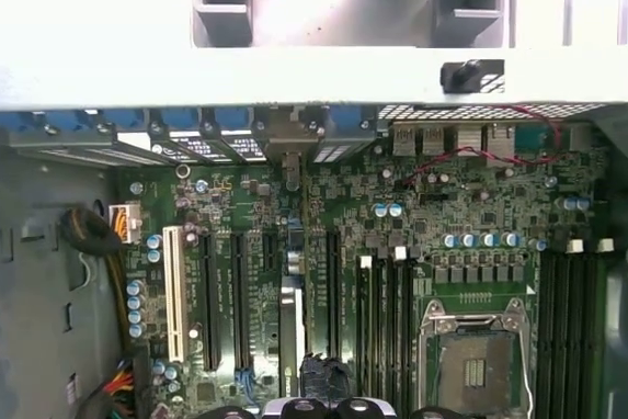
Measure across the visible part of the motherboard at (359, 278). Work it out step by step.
True size ≈ 27.5 cm
Opposite edges: (128, 275), (542, 282)
Size in the image = √((542 − 128)² + (282 − 275)²) = 414 px
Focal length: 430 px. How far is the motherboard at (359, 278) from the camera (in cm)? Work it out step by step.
Distance from the camera = focal length × true size ÷ size in the image = 430 × 27.5 ÷ 414 = 28.6 cm
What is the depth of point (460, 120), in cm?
24.2
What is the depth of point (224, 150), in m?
0.210
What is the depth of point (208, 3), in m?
0.255
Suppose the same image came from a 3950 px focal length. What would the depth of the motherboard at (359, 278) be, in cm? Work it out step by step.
Distance from the camera = focal length × true size ÷ size in the image = 3950 × 27.5 ÷ 414 = 262.4 cm
